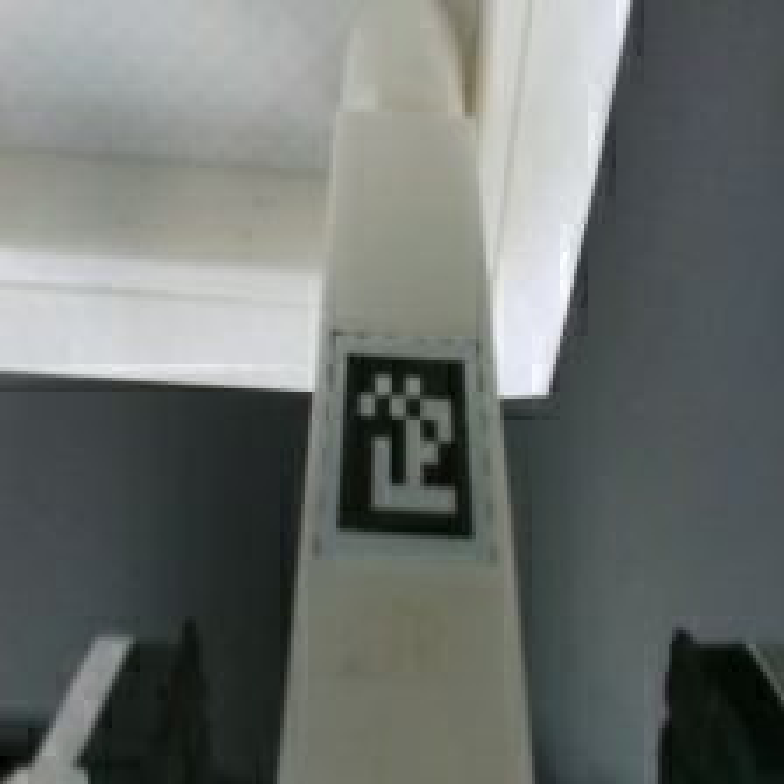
The black-and-white square marker at (407, 439) measures 1.0 inches across.
